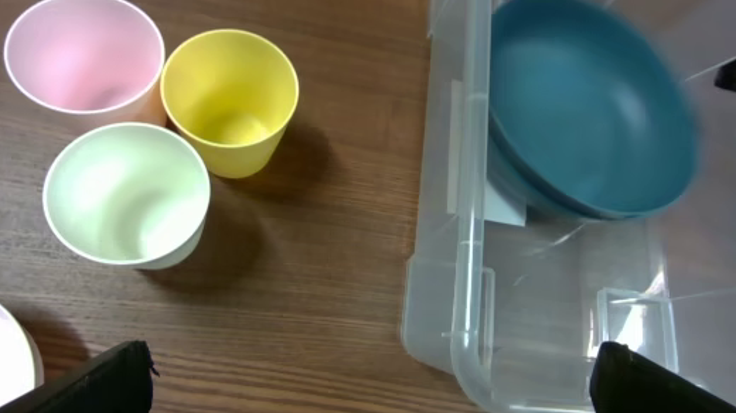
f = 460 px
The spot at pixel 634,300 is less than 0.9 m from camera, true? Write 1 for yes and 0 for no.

1

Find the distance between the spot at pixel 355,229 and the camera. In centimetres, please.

From the viewpoint of this photo, the spot at pixel 355,229 is 34.5 cm away.

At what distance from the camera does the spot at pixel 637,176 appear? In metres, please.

In this image, the depth of the spot at pixel 637,176 is roughly 0.375 m.

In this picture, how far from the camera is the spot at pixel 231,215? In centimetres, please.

The spot at pixel 231,215 lies at roughly 32.5 cm from the camera.

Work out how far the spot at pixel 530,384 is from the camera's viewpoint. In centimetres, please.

The camera is separated from the spot at pixel 530,384 by 34.4 cm.

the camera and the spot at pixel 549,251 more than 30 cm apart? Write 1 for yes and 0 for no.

1

